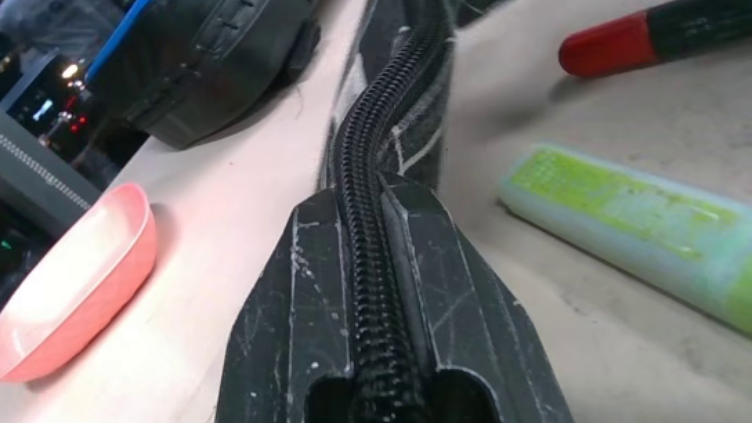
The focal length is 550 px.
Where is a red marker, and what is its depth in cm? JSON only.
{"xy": [689, 26], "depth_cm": 17.5}
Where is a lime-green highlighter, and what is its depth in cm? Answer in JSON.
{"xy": [679, 235], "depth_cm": 13.1}
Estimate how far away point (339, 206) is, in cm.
7.9
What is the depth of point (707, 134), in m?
0.156
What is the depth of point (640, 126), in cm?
17.5
